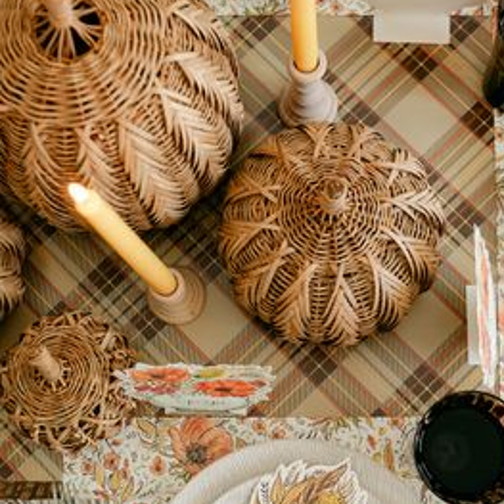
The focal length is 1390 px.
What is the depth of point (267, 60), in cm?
135.8
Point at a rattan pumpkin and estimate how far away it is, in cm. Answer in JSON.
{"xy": [330, 232], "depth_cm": 111.4}
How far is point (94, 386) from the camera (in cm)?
123.8
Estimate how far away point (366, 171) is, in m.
1.14
